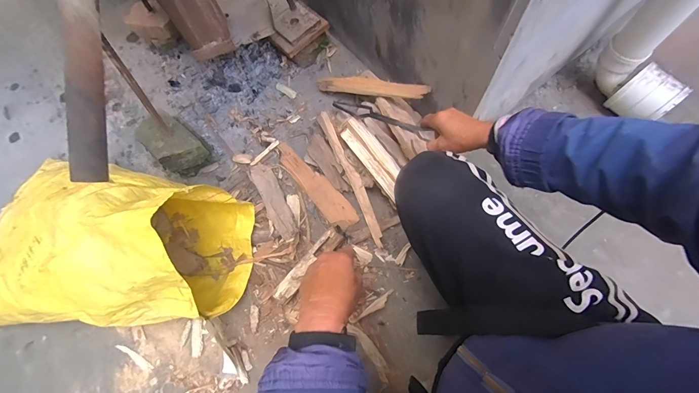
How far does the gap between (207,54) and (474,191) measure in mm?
729

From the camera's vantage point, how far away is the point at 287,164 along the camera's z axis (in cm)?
80.6

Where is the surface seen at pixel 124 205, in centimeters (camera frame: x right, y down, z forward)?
(-40.0, 1.6, 57.6)

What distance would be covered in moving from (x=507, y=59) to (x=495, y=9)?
0.089m

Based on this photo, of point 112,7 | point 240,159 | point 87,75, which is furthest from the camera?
point 112,7

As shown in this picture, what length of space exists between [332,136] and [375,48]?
252 millimetres

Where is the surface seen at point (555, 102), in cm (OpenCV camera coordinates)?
(53.6, -24.4, 84.2)

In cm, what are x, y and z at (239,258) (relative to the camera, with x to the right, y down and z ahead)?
(-25.4, 14.3, 75.2)

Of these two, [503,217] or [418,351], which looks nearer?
[503,217]

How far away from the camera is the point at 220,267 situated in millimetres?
754

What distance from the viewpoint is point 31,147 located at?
91.9 centimetres

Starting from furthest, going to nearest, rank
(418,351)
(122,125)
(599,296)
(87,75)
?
(122,125) > (418,351) > (87,75) > (599,296)

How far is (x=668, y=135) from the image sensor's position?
0.271m

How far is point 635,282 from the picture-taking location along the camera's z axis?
0.675 m

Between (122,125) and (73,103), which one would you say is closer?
(73,103)

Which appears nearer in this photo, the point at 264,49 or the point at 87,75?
the point at 87,75

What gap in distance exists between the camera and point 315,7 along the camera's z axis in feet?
2.974

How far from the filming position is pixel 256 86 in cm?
91.4

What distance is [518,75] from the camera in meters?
0.624

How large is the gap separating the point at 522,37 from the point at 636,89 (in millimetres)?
470

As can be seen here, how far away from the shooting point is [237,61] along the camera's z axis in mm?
929

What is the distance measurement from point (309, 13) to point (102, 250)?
2.427 feet

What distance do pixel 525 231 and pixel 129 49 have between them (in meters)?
1.227
